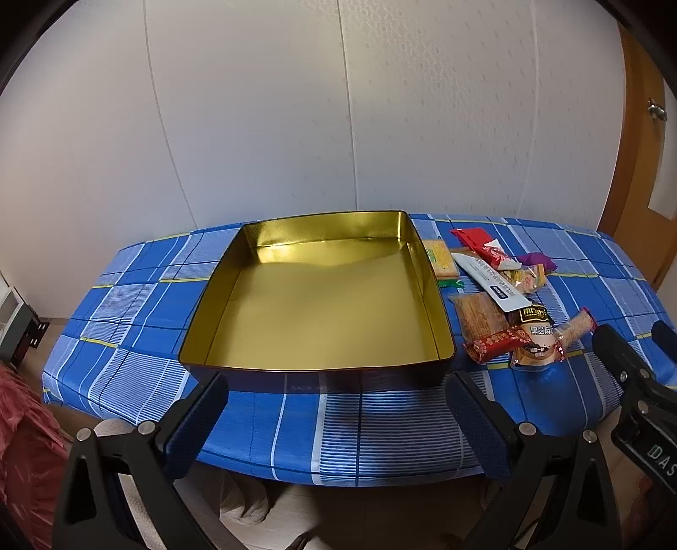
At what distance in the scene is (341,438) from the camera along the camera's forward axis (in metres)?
0.213

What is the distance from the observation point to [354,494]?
48.2cm

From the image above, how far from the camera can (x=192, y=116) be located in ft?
1.236

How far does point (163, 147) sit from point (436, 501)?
1044 millimetres

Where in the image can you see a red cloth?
(21, 444)

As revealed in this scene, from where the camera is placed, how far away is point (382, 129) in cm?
41.0

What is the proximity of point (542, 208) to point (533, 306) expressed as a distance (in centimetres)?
41.5

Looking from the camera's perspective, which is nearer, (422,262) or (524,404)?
(524,404)

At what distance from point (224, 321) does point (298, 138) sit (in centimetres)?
35.9

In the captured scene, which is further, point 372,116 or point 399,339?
point 372,116

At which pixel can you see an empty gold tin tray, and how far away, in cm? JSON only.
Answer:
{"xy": [313, 309], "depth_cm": 33.4}

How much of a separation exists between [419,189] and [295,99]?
30.8 cm

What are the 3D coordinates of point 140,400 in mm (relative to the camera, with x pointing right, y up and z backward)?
(-249, -134, -241)

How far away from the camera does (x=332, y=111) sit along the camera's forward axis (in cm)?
39.0

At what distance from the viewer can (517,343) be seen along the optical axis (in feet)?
0.753

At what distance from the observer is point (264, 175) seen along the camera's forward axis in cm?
48.3

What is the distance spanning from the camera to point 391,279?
14.10 inches

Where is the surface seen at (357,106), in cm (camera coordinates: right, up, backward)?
(3.9, 34.2, -38.2)

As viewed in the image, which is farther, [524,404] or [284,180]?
[284,180]
